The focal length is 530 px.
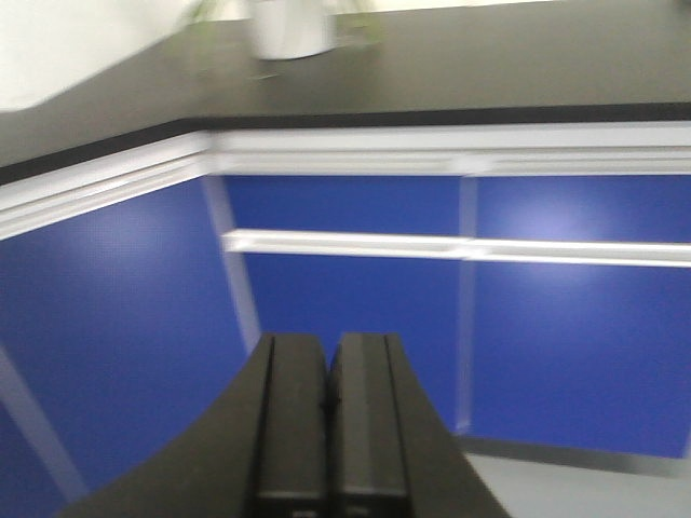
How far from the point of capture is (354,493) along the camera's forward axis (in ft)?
0.235

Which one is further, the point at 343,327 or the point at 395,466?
the point at 343,327

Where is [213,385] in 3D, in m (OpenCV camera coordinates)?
(-0.210, 0.264, 0.937)

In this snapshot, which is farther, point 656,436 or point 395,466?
point 656,436

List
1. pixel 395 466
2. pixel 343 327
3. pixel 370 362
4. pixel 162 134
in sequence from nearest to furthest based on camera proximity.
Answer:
pixel 395 466 < pixel 370 362 < pixel 162 134 < pixel 343 327

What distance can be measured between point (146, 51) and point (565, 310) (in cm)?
98.9

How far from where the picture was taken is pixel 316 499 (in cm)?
7.3

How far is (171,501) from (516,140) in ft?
2.166

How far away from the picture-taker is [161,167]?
74.2cm

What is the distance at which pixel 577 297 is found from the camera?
31.19 inches

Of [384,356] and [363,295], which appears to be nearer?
[384,356]

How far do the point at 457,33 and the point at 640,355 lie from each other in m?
0.626

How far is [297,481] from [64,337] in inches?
31.67

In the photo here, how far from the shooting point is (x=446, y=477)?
7.3 cm

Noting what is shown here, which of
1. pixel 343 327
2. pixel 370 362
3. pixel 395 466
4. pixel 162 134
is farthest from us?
pixel 343 327

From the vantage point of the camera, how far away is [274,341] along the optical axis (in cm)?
11.4

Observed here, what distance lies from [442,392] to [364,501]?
886 millimetres

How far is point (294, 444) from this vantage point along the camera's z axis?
0.083 meters

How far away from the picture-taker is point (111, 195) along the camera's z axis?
72.7 cm

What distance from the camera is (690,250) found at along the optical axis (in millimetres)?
671

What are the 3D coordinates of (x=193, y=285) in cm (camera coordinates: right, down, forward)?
(-21.8, 7.8, 83.4)

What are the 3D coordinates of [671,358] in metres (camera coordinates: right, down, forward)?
(0.523, 0.191, 0.831)

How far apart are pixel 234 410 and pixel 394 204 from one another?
693mm
